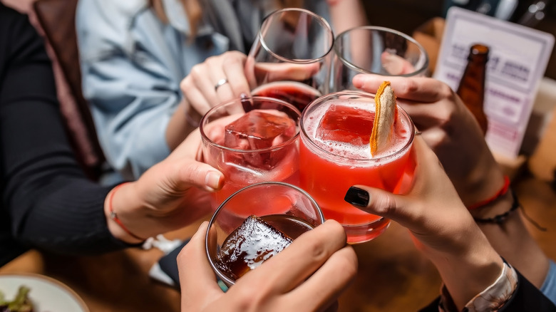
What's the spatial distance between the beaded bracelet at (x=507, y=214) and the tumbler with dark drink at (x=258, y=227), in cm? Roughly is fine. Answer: 31
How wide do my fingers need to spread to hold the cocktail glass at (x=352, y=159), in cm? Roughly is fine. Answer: 8
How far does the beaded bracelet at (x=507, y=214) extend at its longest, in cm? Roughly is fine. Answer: 7
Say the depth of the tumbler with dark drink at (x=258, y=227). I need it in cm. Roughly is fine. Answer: 35
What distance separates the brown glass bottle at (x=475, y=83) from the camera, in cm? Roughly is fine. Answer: 63
